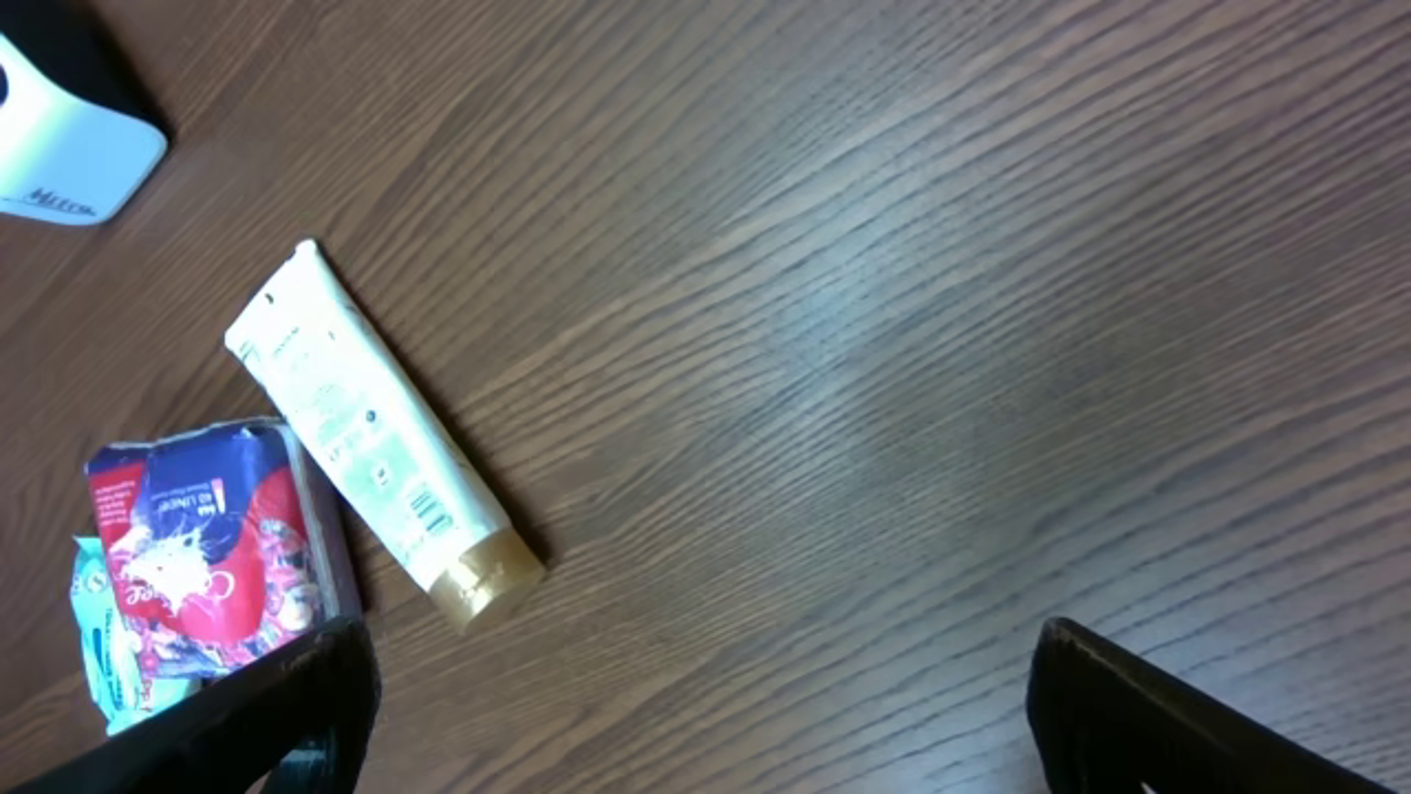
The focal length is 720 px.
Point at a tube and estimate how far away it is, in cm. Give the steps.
Location: (300, 338)
Edges: (265, 287), (500, 618)
Span in the image = √((500 - 265)² + (618 - 287)²) = 406 px
Real span ≈ 21.2 cm
Distance = focal length × real span / span in the image = 720 × 21.2 / 406 = 37.6 cm
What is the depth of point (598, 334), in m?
0.328
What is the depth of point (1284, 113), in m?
0.236
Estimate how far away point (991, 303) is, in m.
0.272
